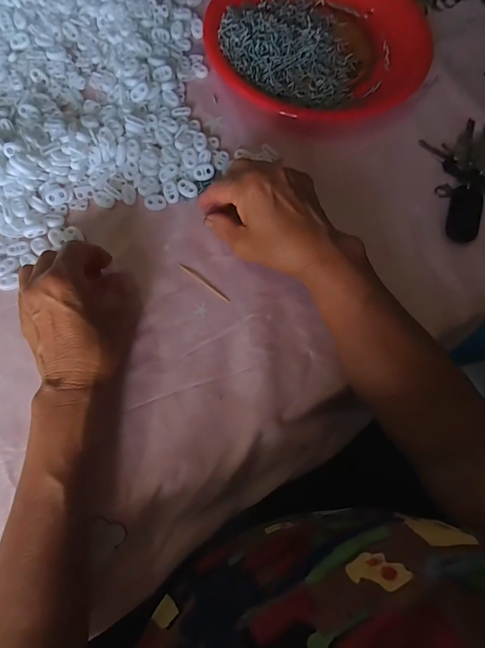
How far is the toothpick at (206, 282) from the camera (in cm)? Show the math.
Edge pixels: (180, 263), (229, 301)
True span: about 6.0 cm
Span in the image = sqrt((229 - 180)^2 + (301 - 263)^2) = 62 px
Focal length: about 370 px
Distance from the camera = focal length * true span / span in the image = 370 * 6.0 / 62 = 35.8 cm
